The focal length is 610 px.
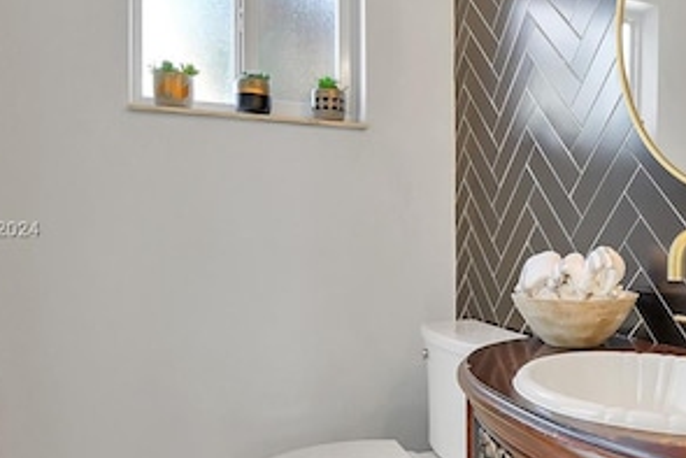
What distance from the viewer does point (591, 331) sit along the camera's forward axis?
1.08 meters

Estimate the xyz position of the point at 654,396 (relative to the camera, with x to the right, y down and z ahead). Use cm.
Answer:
(52, 28, 94)

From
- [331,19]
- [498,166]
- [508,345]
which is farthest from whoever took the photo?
[331,19]

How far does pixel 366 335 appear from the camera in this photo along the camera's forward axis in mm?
2021

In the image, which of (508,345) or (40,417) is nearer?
(508,345)

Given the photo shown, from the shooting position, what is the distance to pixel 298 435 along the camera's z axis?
1.98 m

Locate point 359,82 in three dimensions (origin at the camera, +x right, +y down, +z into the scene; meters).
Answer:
(0.07, -0.49, 2.08)

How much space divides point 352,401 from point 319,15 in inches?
51.0

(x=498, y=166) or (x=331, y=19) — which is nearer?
(x=498, y=166)

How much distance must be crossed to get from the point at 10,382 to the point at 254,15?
1.26 m

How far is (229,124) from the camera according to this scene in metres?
1.95

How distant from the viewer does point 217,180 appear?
194cm

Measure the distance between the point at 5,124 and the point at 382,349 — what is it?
1.20 metres

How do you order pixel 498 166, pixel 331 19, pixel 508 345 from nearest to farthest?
1. pixel 508 345
2. pixel 498 166
3. pixel 331 19

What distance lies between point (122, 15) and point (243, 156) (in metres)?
0.50

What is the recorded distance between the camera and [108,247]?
6.18 ft

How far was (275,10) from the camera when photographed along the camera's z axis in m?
2.13

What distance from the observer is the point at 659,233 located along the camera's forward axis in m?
1.19

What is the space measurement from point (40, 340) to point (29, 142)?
0.52 m

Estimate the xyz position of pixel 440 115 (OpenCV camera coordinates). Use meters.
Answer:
(0.35, -0.40, 2.11)

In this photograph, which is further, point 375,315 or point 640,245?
point 375,315

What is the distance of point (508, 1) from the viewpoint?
1762 millimetres

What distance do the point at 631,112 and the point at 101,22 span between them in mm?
1462
